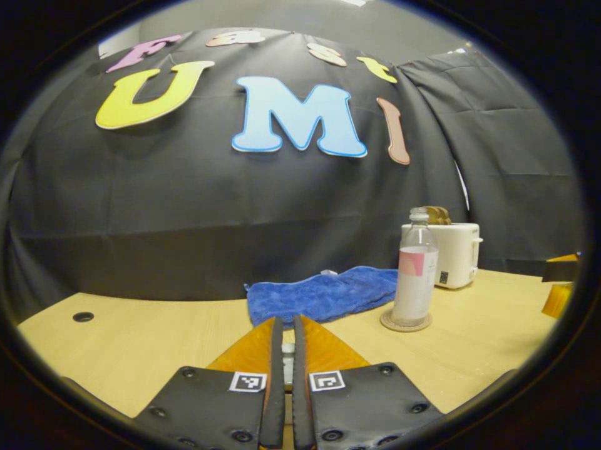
[request] I'm checking: the spot at (246, 244) further than 20 centimetres from the camera?
[reply] Yep
[request] I'm checking: the spot at (306, 132) further than 100 centimetres from the camera?
[reply] Nope
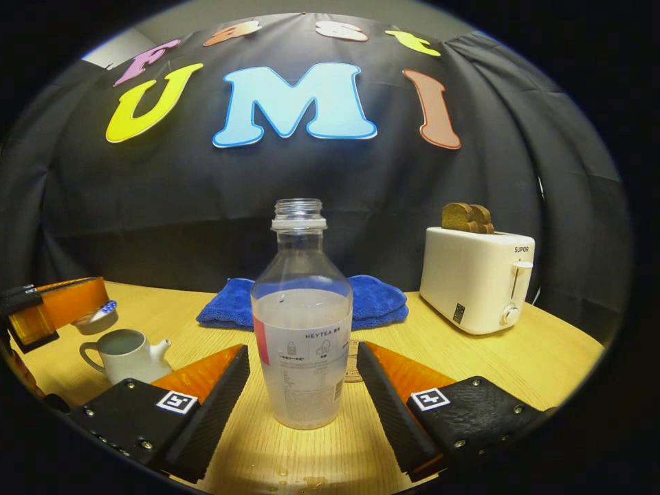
[request] I'm checking: the spot at (322, 258) further than 6.2 centimetres from the camera?
[reply] Yep
[request] I'm checking: the spot at (311, 139) further than 20 centimetres from the camera?
[reply] Yep
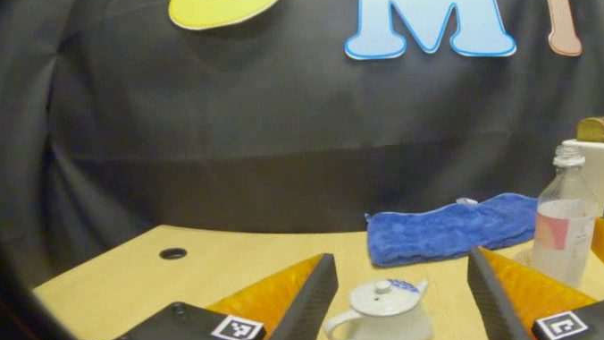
[request] I'm checking: the spot at (415, 133) further than 30 centimetres from the camera?
[reply] Yep
[request] I'm checking: the spot at (438, 275) further than 50 centimetres from the camera?
[reply] Nope
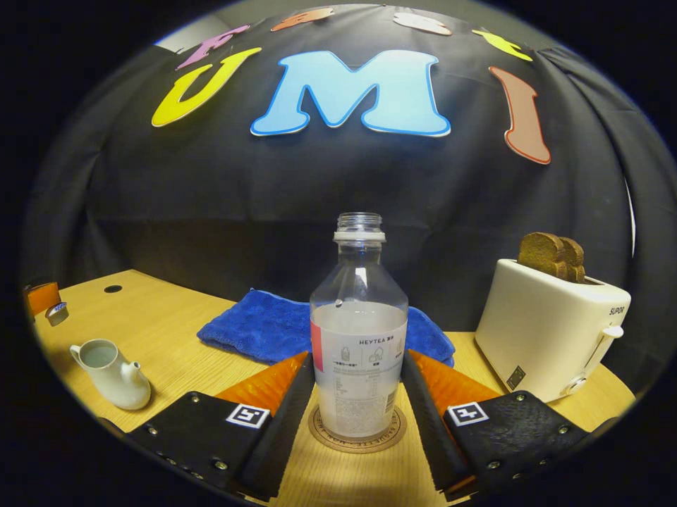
[request] I'm checking: the spot at (335, 253) further than 20 centimetres from the camera?
[reply] Yep
[request] I'm checking: the spot at (208, 163) further than 80 centimetres from the camera?
[reply] Nope
